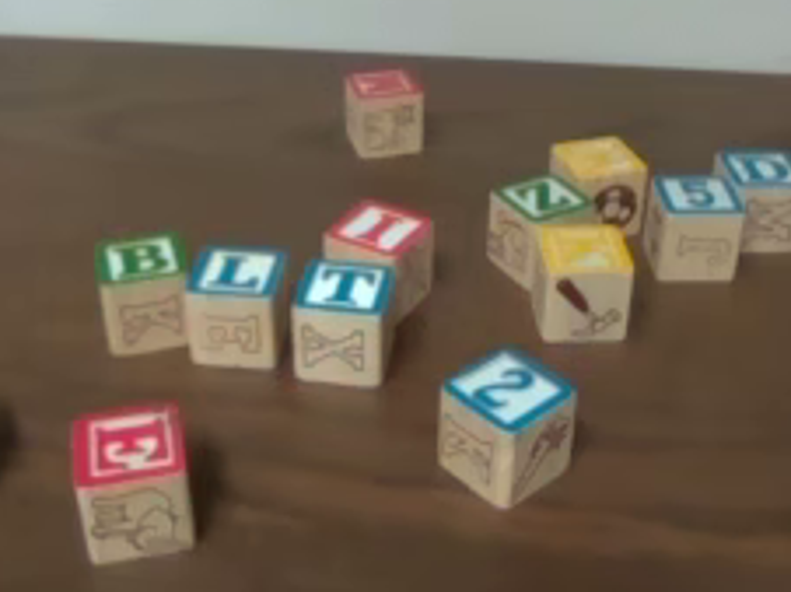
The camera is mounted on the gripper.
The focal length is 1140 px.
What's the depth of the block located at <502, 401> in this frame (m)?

0.328 m

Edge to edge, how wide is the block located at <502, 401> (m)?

0.038 m

